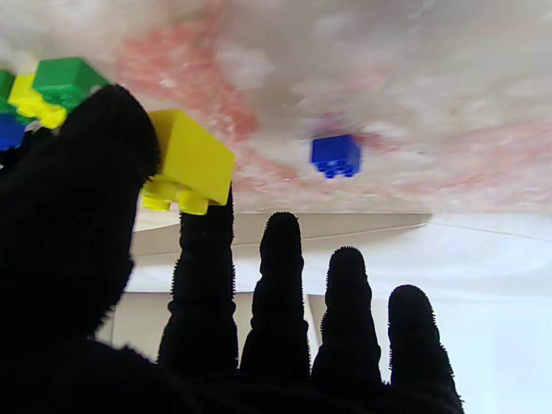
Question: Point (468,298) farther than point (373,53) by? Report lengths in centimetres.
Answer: 21.6 cm

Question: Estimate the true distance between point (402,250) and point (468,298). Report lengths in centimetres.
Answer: 9.0 cm

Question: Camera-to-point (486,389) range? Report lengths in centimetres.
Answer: 33.9 cm

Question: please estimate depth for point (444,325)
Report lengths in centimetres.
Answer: 37.3 cm

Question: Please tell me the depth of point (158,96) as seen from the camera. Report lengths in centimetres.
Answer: 21.1 cm

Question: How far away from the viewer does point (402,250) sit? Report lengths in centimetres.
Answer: 42.2 cm

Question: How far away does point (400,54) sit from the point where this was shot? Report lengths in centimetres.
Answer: 15.7 cm

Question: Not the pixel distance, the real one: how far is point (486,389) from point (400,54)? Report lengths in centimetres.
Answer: 36.3 cm

